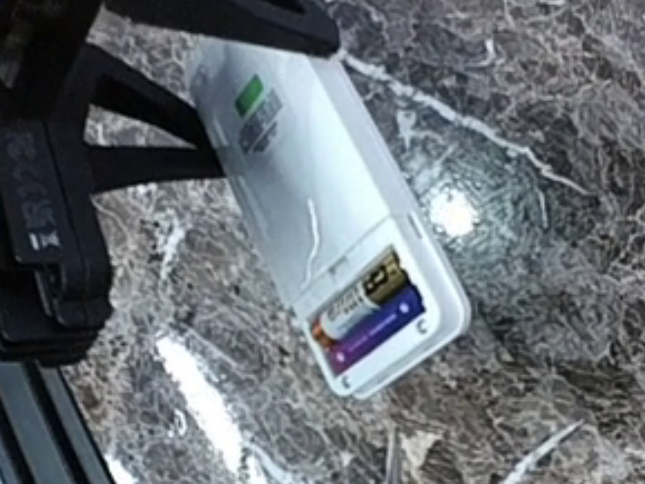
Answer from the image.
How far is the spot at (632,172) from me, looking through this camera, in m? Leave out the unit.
0.30
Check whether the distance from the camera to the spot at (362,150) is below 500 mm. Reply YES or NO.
YES
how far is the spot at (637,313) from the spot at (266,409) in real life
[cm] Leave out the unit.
16
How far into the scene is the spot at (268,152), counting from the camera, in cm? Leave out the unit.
24
